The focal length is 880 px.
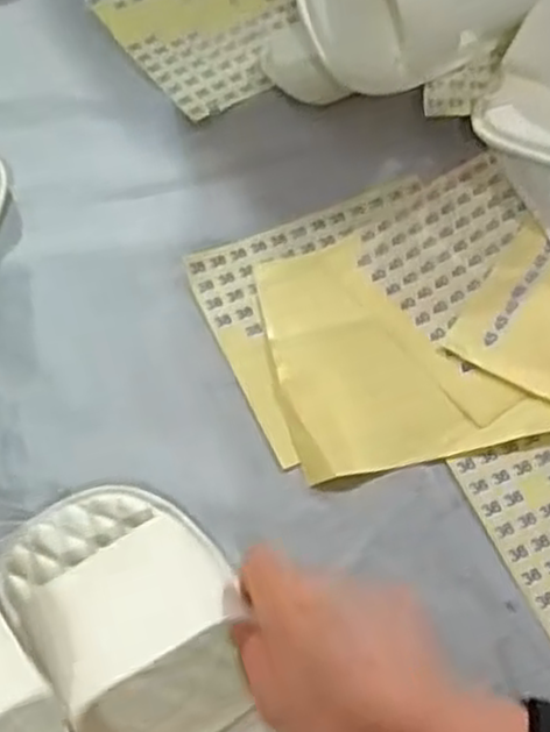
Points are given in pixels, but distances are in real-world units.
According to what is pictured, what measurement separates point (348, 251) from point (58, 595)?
27.4 centimetres

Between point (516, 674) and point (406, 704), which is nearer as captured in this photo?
point (406, 704)

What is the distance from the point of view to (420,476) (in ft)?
1.59

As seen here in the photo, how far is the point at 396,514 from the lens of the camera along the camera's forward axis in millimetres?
474

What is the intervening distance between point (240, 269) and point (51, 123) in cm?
17.8

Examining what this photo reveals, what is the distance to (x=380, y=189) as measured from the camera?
0.59 m

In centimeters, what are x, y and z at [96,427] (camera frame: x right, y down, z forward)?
(-10.1, 3.6, 50.8)

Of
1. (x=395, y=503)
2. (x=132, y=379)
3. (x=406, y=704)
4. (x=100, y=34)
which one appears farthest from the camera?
(x=100, y=34)

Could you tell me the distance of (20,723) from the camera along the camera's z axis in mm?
370

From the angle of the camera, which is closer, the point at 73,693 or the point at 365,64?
the point at 73,693

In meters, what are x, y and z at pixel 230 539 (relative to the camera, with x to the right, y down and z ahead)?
(-0.023, 0.092, 0.464)

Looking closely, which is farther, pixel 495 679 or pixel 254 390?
pixel 254 390

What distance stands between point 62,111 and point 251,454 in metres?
0.30

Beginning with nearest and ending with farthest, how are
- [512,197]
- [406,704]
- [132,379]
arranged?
[406,704] → [132,379] → [512,197]

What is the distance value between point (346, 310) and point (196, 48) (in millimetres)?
254

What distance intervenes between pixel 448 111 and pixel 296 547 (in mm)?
324

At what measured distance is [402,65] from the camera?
596mm

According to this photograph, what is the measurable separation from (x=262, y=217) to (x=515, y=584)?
284 mm

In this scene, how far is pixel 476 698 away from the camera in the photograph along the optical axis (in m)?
0.36

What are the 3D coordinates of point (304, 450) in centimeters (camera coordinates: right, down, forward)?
(1.7, 4.8, 49.3)

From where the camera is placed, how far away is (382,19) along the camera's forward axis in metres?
0.59

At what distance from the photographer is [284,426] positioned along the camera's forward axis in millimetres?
502

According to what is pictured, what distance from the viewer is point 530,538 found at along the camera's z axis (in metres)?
0.46
